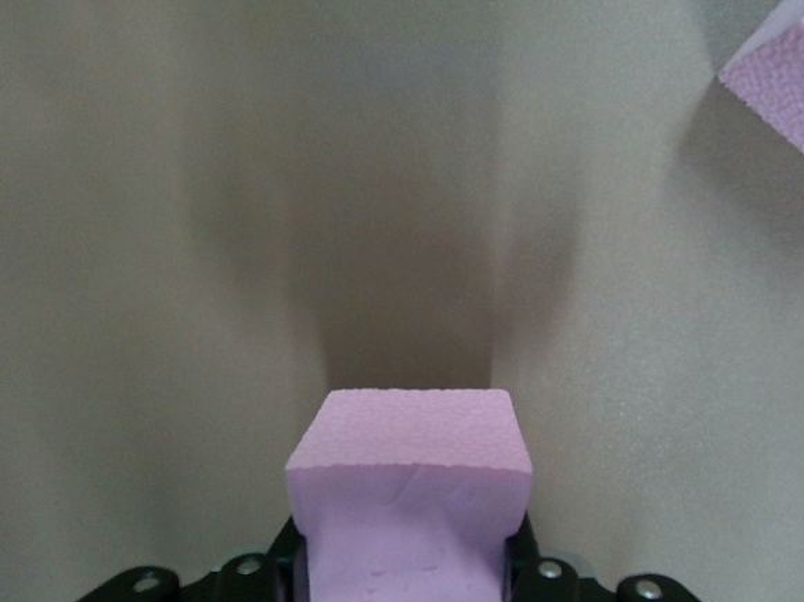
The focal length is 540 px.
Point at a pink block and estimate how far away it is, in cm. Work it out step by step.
Position in the image: (410, 480)
Endpoints: (298, 527), (518, 527)
Span in pixels = 518 − 298 = 220 px
Real span ≈ 5.4 cm
Distance = focal length × real span ÷ span in pixels = 540 × 5.4 ÷ 220 = 13.3 cm
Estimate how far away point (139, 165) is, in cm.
20.9
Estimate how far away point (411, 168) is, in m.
0.19
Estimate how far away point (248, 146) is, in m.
0.20
